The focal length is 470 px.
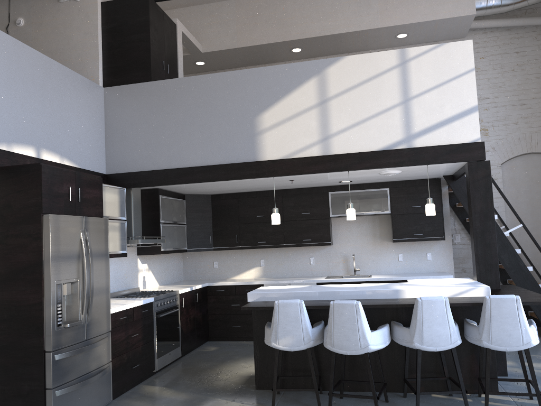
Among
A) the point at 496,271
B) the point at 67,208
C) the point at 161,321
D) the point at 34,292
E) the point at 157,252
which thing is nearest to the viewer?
the point at 34,292

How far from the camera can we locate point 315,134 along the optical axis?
5.27 meters

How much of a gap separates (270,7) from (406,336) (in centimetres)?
567

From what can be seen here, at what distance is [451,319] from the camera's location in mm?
3845

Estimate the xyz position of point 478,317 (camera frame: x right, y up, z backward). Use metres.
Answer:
(1.90, -0.98, -4.27)

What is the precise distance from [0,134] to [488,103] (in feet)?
22.3

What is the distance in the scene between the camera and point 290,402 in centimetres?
425

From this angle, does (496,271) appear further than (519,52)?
No

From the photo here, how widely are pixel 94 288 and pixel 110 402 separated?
111 cm

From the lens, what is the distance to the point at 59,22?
6055 mm

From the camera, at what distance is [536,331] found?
384 cm

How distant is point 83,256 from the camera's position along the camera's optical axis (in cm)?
409

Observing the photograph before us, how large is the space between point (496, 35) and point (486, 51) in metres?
0.28

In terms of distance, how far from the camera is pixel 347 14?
7.19m

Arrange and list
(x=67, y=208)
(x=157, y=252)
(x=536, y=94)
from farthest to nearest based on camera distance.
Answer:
(x=536, y=94) → (x=157, y=252) → (x=67, y=208)

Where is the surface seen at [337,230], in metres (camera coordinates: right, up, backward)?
(1.06, -0.32, -7.46)

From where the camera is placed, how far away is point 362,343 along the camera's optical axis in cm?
380

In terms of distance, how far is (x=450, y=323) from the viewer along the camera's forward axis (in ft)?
12.6

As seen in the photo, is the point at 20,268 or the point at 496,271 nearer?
the point at 20,268

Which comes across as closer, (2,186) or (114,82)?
(2,186)

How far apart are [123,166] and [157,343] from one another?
7.14 feet

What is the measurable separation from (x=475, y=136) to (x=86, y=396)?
452 centimetres

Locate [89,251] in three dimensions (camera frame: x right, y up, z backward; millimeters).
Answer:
(-1614, -370, -4167)
